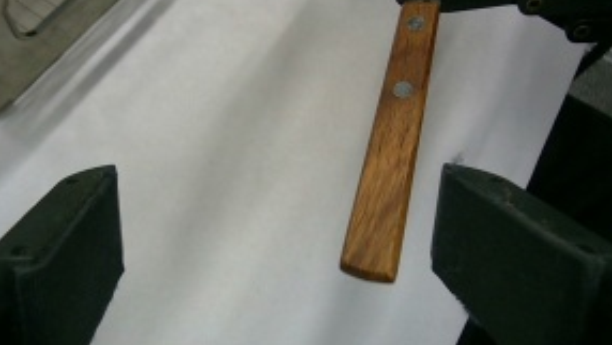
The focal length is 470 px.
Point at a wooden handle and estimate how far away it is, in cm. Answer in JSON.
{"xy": [369, 262], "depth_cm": 12.9}
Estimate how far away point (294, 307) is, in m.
0.214
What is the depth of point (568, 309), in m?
0.066
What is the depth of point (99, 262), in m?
0.088
